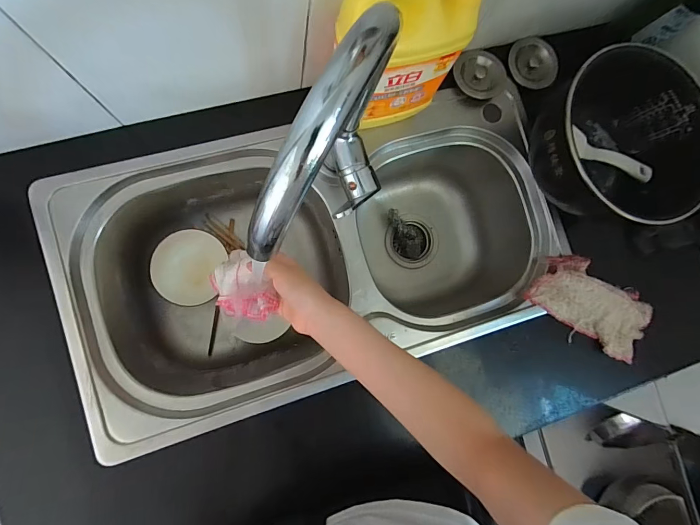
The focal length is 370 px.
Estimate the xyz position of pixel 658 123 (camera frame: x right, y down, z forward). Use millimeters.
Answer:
(452, -205, 554)

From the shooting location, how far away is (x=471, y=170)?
70.9 cm

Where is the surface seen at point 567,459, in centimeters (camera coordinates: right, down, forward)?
(70.4, 63.5, 127.0)

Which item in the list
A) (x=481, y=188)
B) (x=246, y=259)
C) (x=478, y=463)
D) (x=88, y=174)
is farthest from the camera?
(x=481, y=188)

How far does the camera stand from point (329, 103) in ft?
0.627

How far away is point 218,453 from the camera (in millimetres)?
546

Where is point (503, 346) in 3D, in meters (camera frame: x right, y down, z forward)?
(0.231, 0.126, 0.579)

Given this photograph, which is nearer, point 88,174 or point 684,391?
point 88,174

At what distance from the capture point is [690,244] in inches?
24.10

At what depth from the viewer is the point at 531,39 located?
58.2 centimetres

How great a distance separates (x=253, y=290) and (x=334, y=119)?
0.289m

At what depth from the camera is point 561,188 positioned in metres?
0.524

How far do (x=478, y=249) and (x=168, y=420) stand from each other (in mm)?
588

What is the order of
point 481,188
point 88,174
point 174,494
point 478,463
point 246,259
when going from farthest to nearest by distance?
point 481,188, point 174,494, point 88,174, point 246,259, point 478,463

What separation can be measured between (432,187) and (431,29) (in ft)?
1.273

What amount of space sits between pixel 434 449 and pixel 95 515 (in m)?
0.455

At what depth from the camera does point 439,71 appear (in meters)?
0.435

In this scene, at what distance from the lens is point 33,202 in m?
0.462

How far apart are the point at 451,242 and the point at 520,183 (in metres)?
0.182

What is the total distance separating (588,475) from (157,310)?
4.583 ft

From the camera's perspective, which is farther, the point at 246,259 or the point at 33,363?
the point at 33,363

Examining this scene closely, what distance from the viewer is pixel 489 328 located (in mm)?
576

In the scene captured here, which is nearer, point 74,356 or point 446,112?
point 74,356
